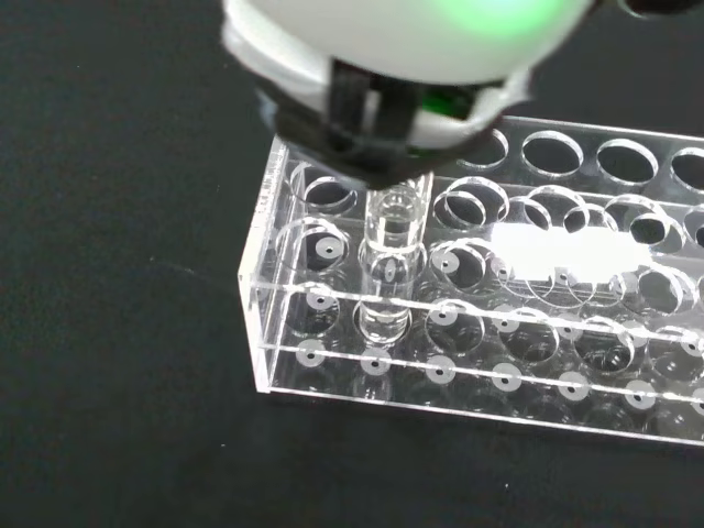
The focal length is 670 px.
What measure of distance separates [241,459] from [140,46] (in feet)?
0.740

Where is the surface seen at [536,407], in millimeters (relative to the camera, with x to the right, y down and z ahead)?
(65, 51, 242)

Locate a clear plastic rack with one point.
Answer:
[275,331]

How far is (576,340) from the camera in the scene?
22.3 centimetres

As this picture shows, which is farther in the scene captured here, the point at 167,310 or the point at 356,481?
the point at 167,310

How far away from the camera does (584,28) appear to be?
1.236ft

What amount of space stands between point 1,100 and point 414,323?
23.1 centimetres

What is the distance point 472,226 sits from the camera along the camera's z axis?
215mm

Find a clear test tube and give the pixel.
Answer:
[391,264]

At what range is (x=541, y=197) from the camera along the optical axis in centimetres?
21.5

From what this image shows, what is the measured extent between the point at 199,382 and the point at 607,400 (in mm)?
147

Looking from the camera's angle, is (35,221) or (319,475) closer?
(319,475)

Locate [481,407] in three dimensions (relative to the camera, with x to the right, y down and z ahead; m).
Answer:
(0.045, 0.051, 0.241)

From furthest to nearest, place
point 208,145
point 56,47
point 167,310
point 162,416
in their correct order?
point 56,47
point 208,145
point 167,310
point 162,416

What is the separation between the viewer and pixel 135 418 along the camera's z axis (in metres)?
0.234

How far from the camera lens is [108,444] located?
228mm

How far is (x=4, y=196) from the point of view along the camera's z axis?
0.286 metres

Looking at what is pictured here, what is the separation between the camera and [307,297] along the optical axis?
23.7 centimetres

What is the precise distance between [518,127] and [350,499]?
5.32 inches
